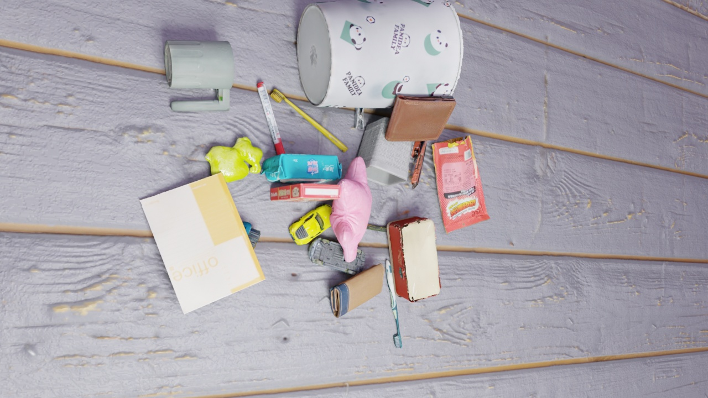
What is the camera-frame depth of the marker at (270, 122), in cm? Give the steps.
Opposite edges: (259, 81), (281, 154)
Physical size parallel to the image plane: about 14.4 cm
Apparent size = sqrt((281 - 259)^2 + (154 - 81)^2) = 76 px
Focal length: about 510 px
Distance = focal length * physical size / apparent size = 510 * 14.4 / 76 = 96.6 cm
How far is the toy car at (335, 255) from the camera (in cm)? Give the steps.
Opposite edges: (308, 247), (364, 264)
Physical size parallel to the image plane: about 11.6 cm
Apparent size = sqrt((364 - 308)^2 + (264 - 247)^2) = 59 px
Distance = focal length * physical size / apparent size = 510 * 11.6 / 59 = 100.3 cm
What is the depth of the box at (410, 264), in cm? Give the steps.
Opposite edges: (409, 218), (418, 300)
Physical size parallel to the image plane: about 17.4 cm
Apparent size = sqrt((418 - 409)^2 + (300 - 218)^2) = 82 px
Distance = focal length * physical size / apparent size = 510 * 17.4 / 82 = 108.2 cm
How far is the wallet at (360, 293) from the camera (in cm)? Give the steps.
Opposite edges: (330, 305), (384, 275)
Physical size parallel to the image plane: about 12.2 cm
Apparent size = sqrt((384 - 330)^2 + (305 - 275)^2) = 62 px
Distance = focal length * physical size / apparent size = 510 * 12.2 / 62 = 100.4 cm
